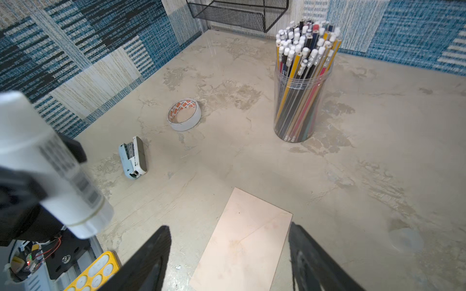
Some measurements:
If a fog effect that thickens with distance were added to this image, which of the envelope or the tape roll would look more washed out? the tape roll
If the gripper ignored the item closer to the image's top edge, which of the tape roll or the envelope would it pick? the envelope
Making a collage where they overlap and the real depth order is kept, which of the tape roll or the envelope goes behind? the tape roll
